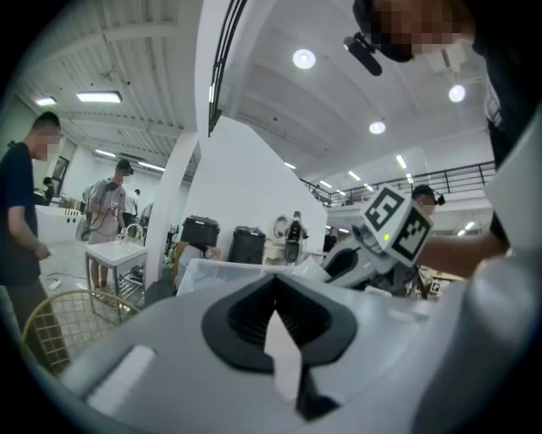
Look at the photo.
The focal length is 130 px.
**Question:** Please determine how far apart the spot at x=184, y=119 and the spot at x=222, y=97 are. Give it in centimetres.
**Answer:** My estimate is 346 cm.

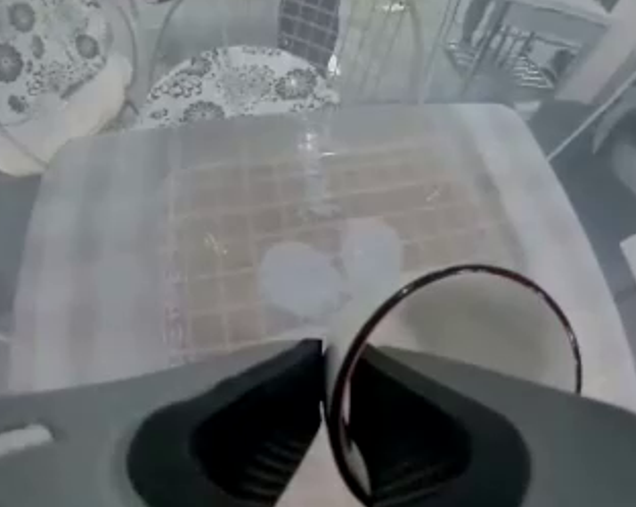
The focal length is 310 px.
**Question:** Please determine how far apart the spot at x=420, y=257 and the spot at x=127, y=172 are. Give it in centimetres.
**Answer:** My estimate is 32 cm.

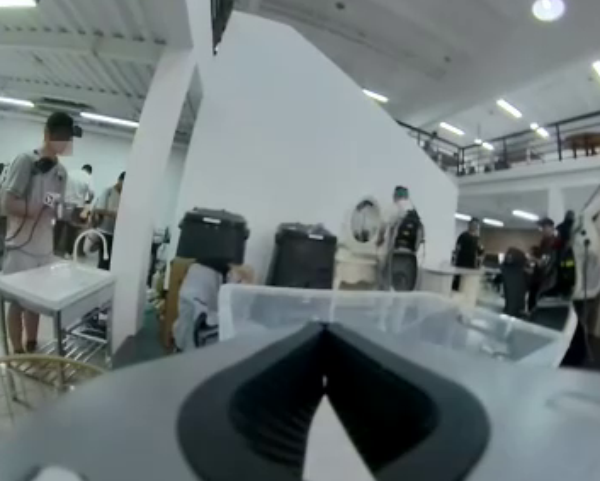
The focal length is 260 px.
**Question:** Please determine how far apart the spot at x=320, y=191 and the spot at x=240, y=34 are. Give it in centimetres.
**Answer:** My estimate is 221 cm.

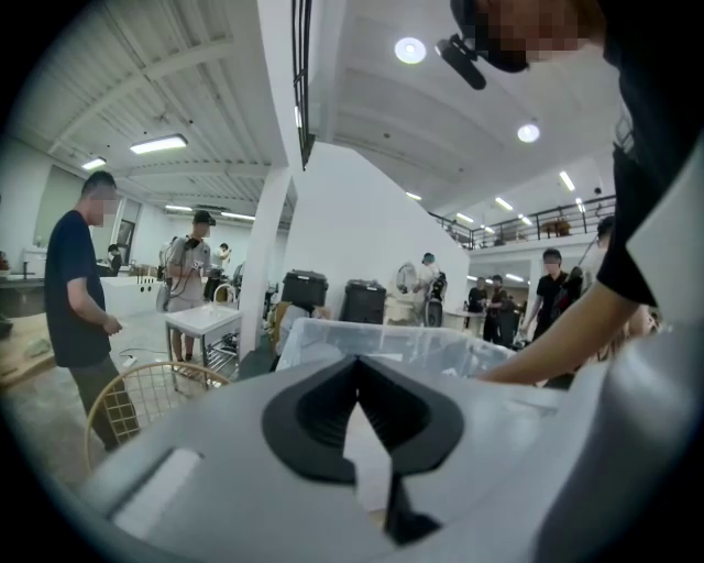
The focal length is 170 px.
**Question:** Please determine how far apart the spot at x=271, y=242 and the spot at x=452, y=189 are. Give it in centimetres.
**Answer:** My estimate is 744 cm.

